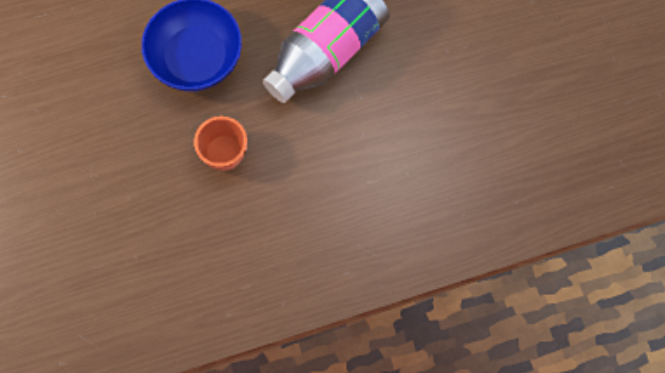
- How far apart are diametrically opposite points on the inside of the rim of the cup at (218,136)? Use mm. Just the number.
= 43
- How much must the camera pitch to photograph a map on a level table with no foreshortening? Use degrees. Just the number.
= 15
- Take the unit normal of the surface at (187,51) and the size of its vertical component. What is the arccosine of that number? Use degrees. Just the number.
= 0
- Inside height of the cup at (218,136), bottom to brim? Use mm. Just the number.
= 32
